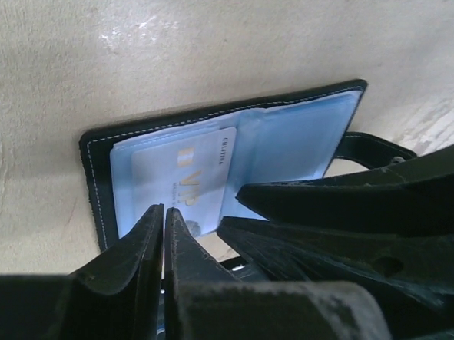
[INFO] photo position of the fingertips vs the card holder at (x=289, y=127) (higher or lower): lower
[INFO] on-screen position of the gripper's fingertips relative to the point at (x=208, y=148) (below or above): below
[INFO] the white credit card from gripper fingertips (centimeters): 3
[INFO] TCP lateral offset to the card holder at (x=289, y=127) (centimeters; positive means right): 6
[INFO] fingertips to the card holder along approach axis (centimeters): 5
